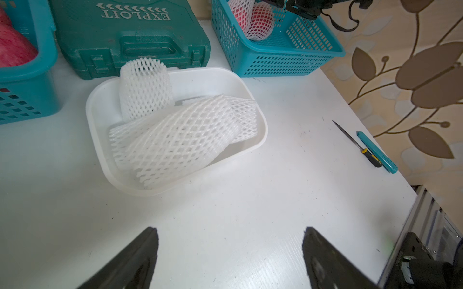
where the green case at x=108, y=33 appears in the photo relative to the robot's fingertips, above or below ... above
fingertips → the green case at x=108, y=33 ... 335 mm
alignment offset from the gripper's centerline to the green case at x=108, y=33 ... left 197 mm / up 119 mm
